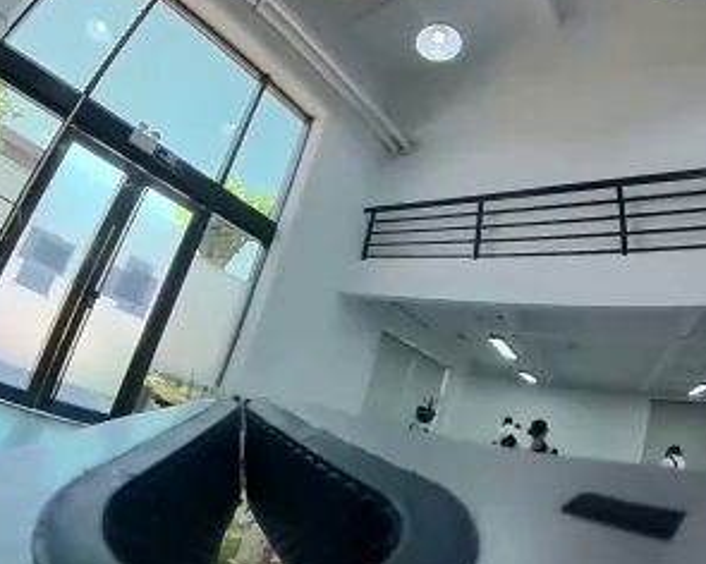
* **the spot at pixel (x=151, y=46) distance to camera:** 2.8 m
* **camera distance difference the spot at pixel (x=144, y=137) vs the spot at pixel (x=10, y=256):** 0.8 m
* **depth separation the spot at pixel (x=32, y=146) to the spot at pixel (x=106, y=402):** 0.7 m
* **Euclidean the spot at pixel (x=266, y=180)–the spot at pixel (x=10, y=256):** 2.9 m
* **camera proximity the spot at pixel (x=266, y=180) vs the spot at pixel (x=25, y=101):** the spot at pixel (x=25, y=101)
